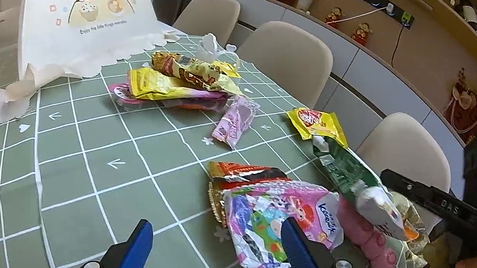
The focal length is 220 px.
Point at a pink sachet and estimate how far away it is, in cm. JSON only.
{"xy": [236, 119], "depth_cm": 26.7}
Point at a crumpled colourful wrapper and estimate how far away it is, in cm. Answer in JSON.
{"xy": [269, 219], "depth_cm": 15.6}
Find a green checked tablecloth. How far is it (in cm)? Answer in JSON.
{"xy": [72, 168], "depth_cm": 16.3}
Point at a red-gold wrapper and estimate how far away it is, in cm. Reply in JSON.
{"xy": [240, 172], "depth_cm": 18.8}
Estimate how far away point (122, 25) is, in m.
0.319
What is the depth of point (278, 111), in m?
0.348
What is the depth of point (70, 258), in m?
0.118
